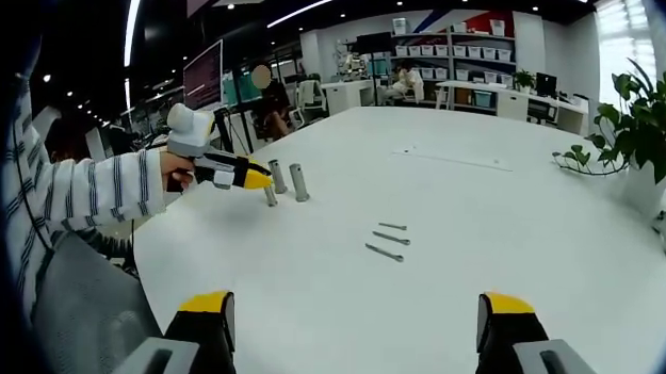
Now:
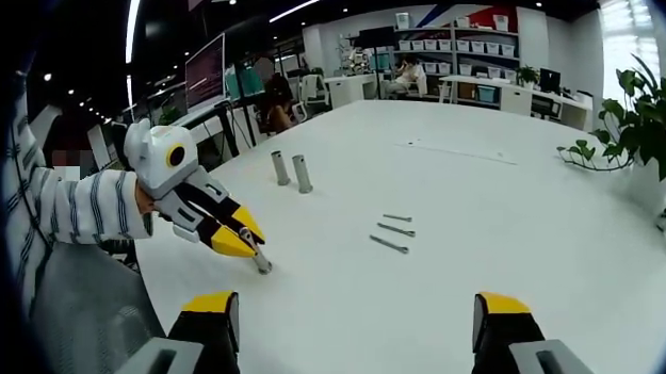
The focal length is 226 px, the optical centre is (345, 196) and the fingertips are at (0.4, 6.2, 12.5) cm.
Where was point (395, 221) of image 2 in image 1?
[390, 229]
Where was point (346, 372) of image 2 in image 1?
out of view
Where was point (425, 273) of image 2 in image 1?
[420, 280]
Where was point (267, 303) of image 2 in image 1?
[263, 308]
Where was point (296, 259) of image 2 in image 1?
[293, 267]
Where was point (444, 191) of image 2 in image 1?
[440, 198]
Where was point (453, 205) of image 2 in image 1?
[448, 212]
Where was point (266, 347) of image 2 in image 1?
[263, 351]
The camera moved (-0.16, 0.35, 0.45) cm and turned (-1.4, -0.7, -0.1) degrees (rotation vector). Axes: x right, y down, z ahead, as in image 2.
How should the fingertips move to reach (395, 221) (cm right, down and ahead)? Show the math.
Same point in image 1: (390, 229)
Lens distortion: small
Without the rotation = (390, 229) rotated by (1.4, 0.7, 0.1) degrees = (393, 224)
Parallax in y = 224 - 221 = 3 px, too small to triangulate
Depth by eye ≈ 29.4 cm
Right of the camera = (x - centre x) · depth / focal length = (395 - 345) · 29.4 / 226 = 6.5 cm
Down from the camera = (y - centre y) · depth / focal length = (221 - 196) · 29.4 / 226 = 3.3 cm
Offset = (right, down, depth) - fingertips = (6.5, 3.3, 29.4) - (0.4, 6.2, 12.5) = (6.1, -2.9, 16.9) cm
Would the fingertips close on that exact spot? no
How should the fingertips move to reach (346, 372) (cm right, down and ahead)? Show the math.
Same point in image 1: out of view, so can't triangulate
Depth by eye ≈ 14.2 cm
Right of the camera ≈ 0.1 cm
Down from the camera ≈ 14.2 cm
Offset = (right, down, depth) - fingertips = (0.1, 14.2, 14.2) - (0.4, 6.2, 12.5) = (-0.3, 8.0, 1.7) cm
Would the fingertips close on that exact spot? no
